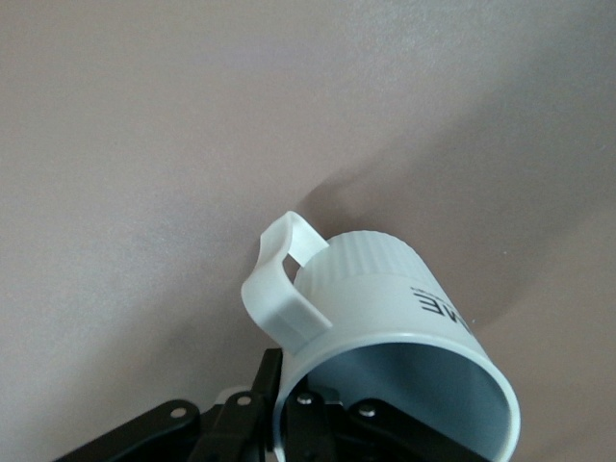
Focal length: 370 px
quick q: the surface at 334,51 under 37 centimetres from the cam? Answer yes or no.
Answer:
Yes.
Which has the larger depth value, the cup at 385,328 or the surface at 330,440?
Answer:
The cup at 385,328.
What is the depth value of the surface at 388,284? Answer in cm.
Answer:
Approximately 14.6 centimetres.
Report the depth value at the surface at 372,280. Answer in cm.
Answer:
Approximately 14.9 centimetres.
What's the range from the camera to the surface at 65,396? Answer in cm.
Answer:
Approximately 25.9 centimetres.
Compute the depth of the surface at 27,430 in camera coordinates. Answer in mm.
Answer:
Approximately 270 millimetres.
